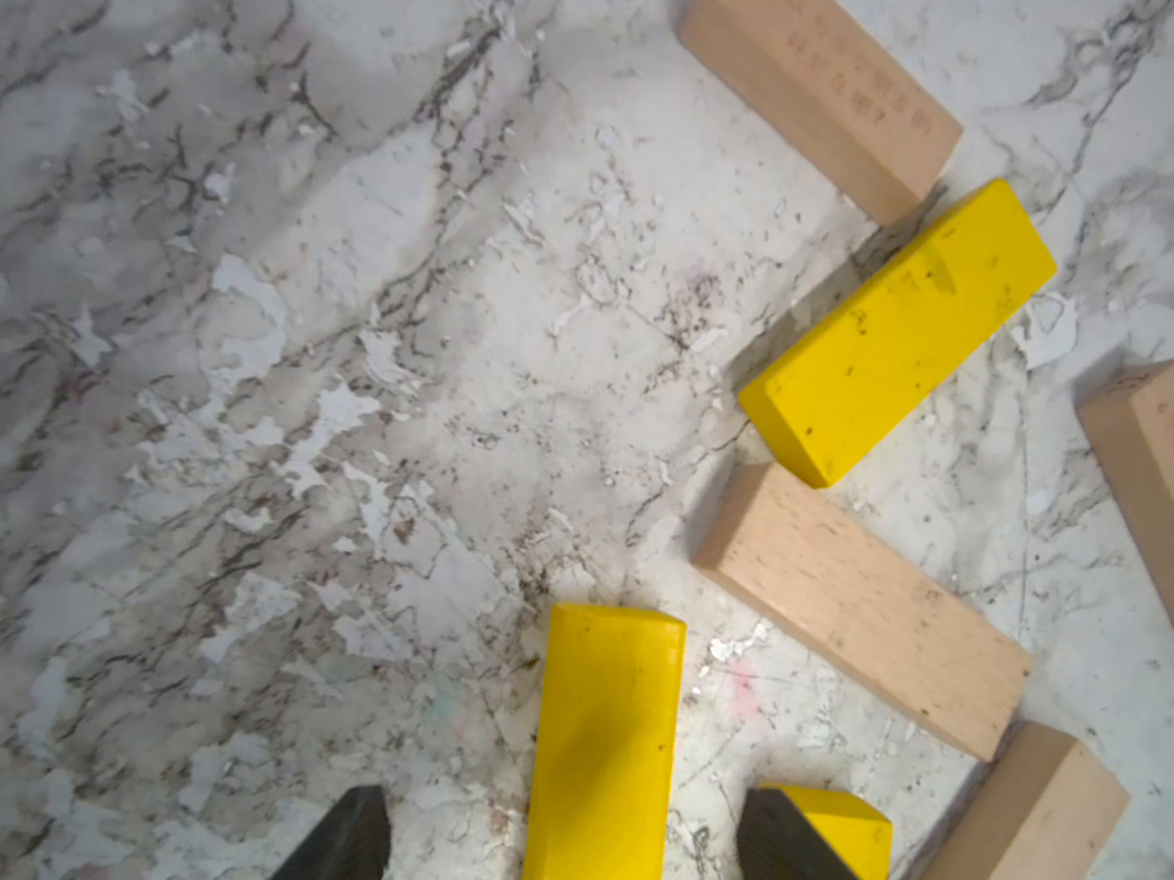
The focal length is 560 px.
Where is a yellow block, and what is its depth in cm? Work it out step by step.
Location: (832, 395)
Opposite edges: (772, 450), (1031, 224)
Apparent span = √((1031 − 772)² + (450 − 224)²) = 344 px
Physical span ≈ 9.1 cm
Depth = focal length × physical span ÷ apparent span = 560 × 9.1 ÷ 344 = 14.8 cm
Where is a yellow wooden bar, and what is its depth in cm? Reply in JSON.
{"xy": [844, 819], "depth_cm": 13.5}
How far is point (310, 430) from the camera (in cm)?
12.9
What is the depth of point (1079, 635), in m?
0.17
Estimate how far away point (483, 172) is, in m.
0.14
